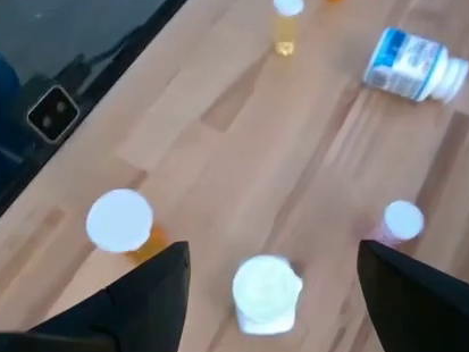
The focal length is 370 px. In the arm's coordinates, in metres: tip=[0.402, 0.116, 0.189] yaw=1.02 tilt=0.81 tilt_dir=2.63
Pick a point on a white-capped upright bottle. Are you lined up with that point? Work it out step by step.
White-capped upright bottle: pixel (267, 293)
Spot straight below the gripper: (270, 308)
Error right in the image ~ -0.001 m
Error up in the image ~ 0.008 m
Image right, in the arm's axes = (cos(yaw), sin(yaw)) = (cos(1.02), sin(1.02)) = (0.523, 0.852)
Image up, in the arm's axes = (-sin(yaw), cos(yaw)) = (-0.852, 0.523)
Move = error right * image right + error up * image up = -0.001 * (0.523, 0.852) + 0.008 * (-0.852, 0.523) = (-0.007, 0.003) m
New position = tip + move = (0.402, 0.116) + (-0.007, 0.003) = (0.395, 0.119) m
Distance to move = sqrt((-0.007)**2 + 0.003**2) = 0.008 m
Lined up (within 0.02 m)? 0.008 < 0.02, so yes
